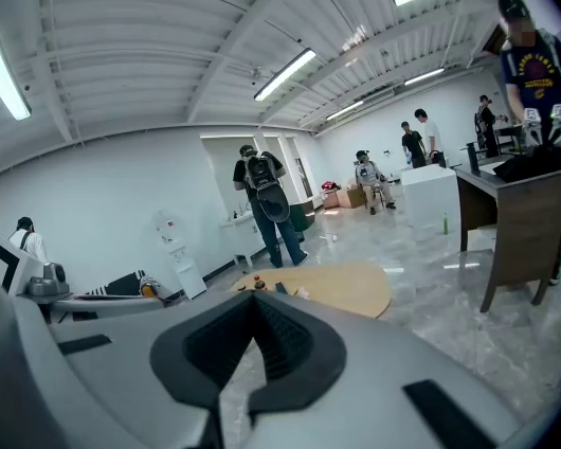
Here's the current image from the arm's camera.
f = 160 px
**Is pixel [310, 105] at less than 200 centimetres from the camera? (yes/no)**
No

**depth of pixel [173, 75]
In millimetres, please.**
1282 millimetres

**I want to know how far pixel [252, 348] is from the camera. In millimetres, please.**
1022 millimetres

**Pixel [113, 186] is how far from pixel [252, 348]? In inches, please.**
103.0 inches

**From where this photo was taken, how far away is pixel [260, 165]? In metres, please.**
1.715 metres

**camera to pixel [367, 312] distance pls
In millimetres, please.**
585 millimetres

